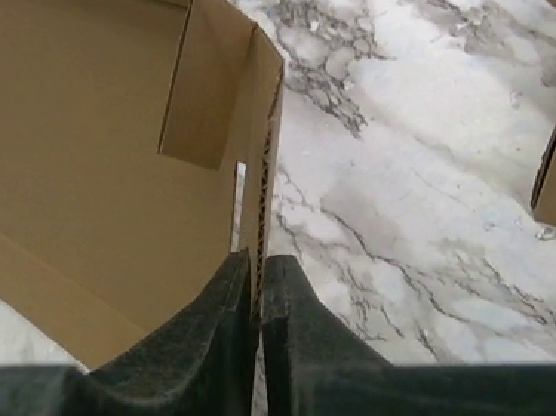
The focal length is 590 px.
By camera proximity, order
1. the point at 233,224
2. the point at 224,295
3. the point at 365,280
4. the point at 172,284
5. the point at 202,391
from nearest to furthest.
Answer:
1. the point at 202,391
2. the point at 224,295
3. the point at 233,224
4. the point at 172,284
5. the point at 365,280

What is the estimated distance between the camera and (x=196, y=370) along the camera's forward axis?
76 millimetres

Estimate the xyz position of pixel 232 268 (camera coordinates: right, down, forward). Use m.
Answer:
(-0.010, 0.013, 0.129)

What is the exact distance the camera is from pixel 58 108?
0.688ft

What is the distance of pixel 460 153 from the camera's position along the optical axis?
286 millimetres

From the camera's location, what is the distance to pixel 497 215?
0.871ft

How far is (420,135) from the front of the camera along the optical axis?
0.975ft

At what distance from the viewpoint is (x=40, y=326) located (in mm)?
280

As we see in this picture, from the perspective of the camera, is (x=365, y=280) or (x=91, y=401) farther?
(x=365, y=280)

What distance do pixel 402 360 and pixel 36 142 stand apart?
6.71 inches

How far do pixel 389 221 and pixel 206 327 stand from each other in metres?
0.192

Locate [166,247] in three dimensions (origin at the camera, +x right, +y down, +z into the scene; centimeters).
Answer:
(-3.9, 1.4, 20.8)

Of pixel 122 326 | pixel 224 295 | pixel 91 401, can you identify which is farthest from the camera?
pixel 122 326

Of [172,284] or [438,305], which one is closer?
[172,284]

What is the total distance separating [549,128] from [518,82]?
33mm

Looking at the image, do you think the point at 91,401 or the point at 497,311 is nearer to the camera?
the point at 91,401

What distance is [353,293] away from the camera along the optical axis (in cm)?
26.0

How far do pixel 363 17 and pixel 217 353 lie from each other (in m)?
0.302

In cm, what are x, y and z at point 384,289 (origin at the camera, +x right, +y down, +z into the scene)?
(4.7, 3.6, 25.8)

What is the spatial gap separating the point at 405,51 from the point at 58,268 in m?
0.217

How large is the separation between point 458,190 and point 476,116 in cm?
4.6

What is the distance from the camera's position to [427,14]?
34.0cm

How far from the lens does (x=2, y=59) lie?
0.218 metres
